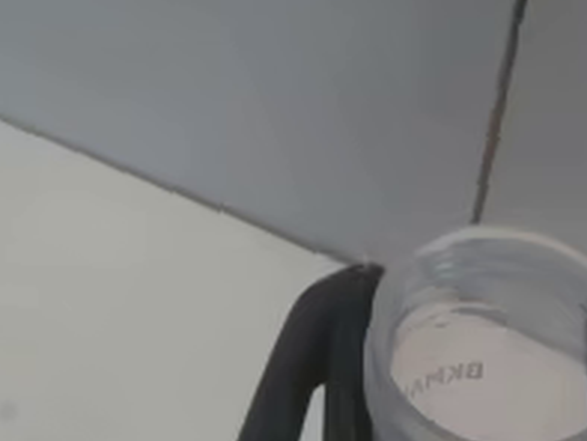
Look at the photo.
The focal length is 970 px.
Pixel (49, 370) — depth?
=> Approximately 43.8 cm.
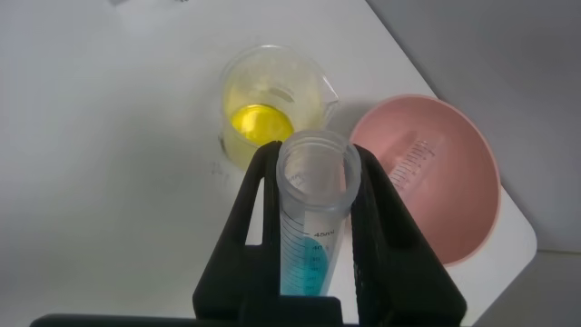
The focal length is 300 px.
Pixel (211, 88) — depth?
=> Approximately 30.4 cm.
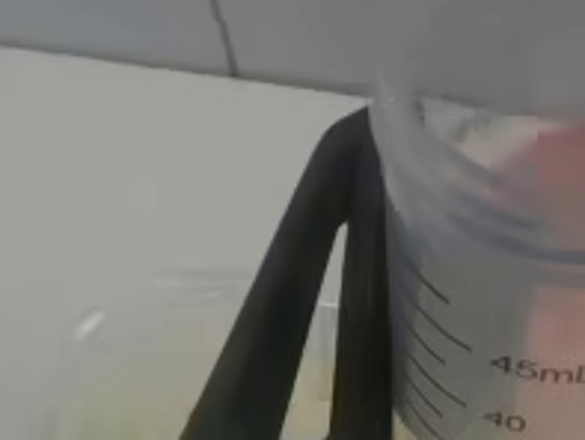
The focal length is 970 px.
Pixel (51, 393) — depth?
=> Approximately 38.2 cm.
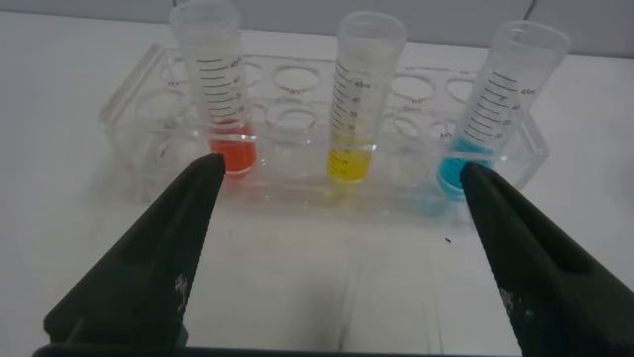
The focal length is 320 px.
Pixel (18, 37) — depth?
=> Approximately 36.8 cm.
